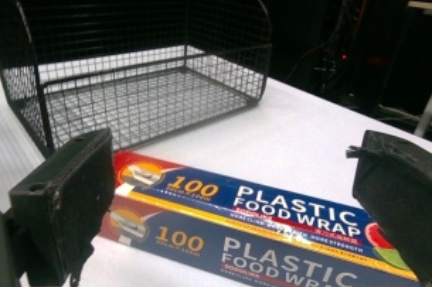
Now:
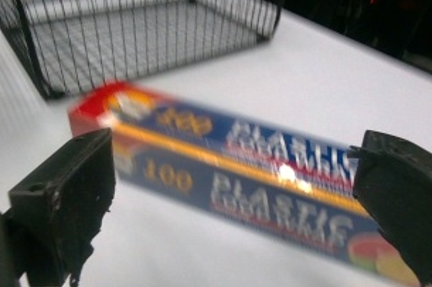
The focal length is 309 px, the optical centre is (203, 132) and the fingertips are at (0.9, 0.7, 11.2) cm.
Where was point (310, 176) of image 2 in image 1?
[313, 232]
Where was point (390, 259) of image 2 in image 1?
out of view
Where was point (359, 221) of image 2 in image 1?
[362, 271]
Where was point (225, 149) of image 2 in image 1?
[232, 209]
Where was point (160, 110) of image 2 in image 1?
[170, 177]
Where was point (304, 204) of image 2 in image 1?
[310, 259]
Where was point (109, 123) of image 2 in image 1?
[123, 190]
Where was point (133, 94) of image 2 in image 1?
[143, 163]
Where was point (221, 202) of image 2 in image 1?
[231, 262]
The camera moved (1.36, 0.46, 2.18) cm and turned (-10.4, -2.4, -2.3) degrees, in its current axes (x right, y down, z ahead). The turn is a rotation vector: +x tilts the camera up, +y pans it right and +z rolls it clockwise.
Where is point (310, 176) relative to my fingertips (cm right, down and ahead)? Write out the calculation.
Same point in image 1: (313, 232)
Lens distortion: small, but the shift is too small to rely on once the turn is undone
Depth by eye ~ 18.2 cm
Right of the camera = (x - centre x) * depth / focal length = (310 - 203) * 18.2 / 309 = 6.3 cm
Down from the camera = (y - centre y) * depth / focal length = (176 - 132) * 18.2 / 309 = 2.6 cm
From the fingertips = (right, down, depth) - fingertips = (6.3, 2.6, 18.2) - (0.9, 0.7, 11.2) = (5.4, 1.9, 7.0) cm
If I closed now, would that point be between the fingertips? no
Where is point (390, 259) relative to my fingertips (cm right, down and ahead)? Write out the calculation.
Same point in image 1: out of view, so can't triangulate
Depth by eye ~ 18.1 cm
Right of the camera ~ 11.1 cm
Down from the camera ~ 7.5 cm
From the fingertips = (right, down, depth) - fingertips = (11.1, 7.5, 18.1) - (0.9, 0.7, 11.2) = (10.2, 6.8, 6.9) cm
If I closed now, would that point be between the fingertips? no
